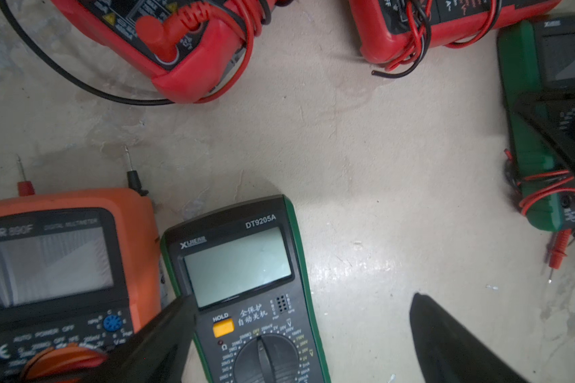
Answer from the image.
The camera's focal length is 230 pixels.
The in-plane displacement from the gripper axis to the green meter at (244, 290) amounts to 39 millimeters to the left and 39 millimeters down.
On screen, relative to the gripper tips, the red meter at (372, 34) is higher.
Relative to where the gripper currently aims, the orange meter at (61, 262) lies 120 millimeters to the left and 3 millimeters up.
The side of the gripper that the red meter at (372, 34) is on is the right.
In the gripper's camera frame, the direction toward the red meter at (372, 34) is up.
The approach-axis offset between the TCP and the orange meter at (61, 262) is 20 millimeters.
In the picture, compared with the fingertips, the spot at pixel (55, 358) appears lower.
